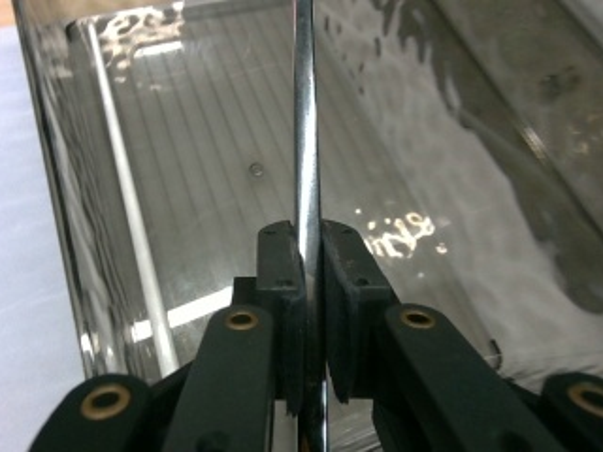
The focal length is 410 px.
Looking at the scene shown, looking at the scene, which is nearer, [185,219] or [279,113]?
[185,219]

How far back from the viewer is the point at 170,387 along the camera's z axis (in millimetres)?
63

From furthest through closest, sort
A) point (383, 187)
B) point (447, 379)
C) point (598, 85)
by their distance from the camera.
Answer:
point (383, 187), point (598, 85), point (447, 379)

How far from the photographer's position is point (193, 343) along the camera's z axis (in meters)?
0.17

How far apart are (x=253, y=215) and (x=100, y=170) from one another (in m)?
0.08

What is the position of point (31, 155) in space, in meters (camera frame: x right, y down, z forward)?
(-0.134, -0.035, 0.192)

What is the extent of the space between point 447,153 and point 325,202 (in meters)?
0.06

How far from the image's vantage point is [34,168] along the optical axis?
0.19 m

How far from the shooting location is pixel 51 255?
0.17m

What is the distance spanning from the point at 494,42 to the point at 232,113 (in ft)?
0.45

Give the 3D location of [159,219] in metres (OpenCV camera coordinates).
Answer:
(-0.067, -0.003, 0.187)

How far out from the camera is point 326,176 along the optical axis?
0.21 meters

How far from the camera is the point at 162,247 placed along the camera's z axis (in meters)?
0.18

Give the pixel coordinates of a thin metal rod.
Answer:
[306, 113]

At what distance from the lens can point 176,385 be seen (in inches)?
2.53

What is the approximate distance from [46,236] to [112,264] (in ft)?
0.12

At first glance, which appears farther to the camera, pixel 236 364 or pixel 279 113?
pixel 279 113

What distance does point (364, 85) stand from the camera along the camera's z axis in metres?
0.23
